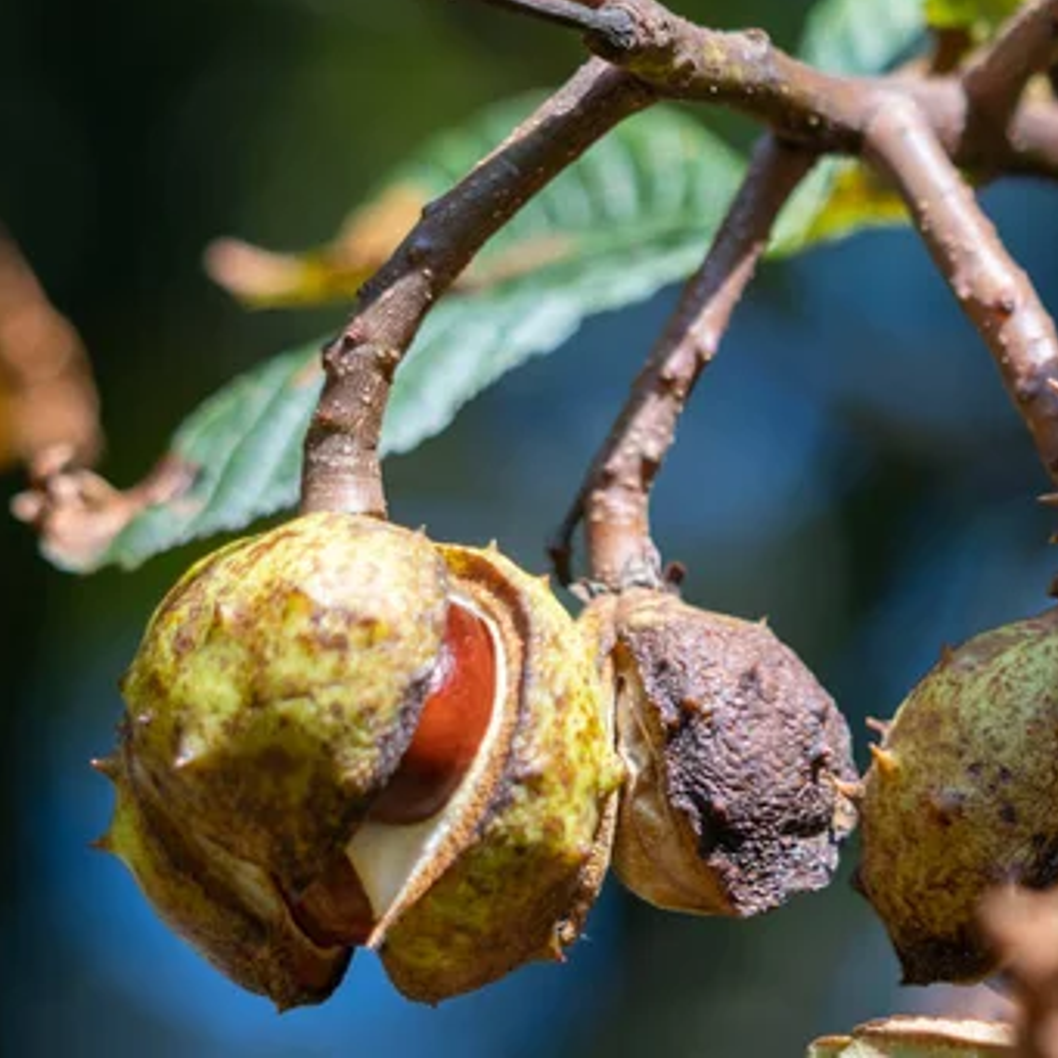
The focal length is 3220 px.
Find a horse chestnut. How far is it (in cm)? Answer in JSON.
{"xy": [364, 764], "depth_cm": 30.2}
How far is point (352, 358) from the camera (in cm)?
32.4
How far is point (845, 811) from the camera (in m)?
0.332
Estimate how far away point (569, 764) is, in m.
0.314
